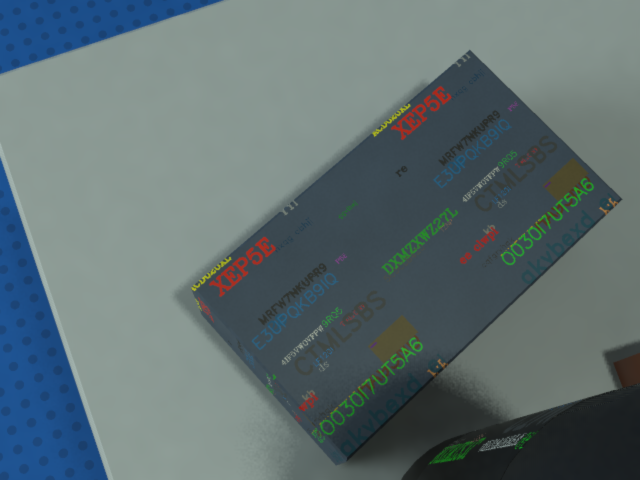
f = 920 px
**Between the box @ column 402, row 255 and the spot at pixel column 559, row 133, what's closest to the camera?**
the box @ column 402, row 255

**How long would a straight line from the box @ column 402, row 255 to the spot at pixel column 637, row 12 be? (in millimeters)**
165 mm

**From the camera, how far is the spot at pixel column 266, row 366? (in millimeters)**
283 mm

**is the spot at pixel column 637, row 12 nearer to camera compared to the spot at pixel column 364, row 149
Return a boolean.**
false

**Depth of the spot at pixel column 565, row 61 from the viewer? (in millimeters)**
370 mm

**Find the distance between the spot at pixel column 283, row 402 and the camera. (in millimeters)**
314 mm

